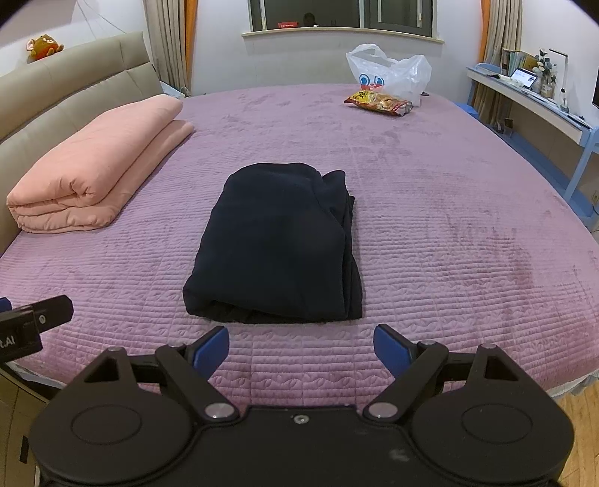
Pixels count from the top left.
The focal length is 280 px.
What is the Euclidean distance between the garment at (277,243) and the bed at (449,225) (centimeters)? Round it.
35 centimetres
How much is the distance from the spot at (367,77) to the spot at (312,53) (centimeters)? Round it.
100 centimetres
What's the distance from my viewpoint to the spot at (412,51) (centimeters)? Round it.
166 centimetres
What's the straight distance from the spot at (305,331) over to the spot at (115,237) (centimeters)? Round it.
50 centimetres
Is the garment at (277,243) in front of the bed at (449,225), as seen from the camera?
yes
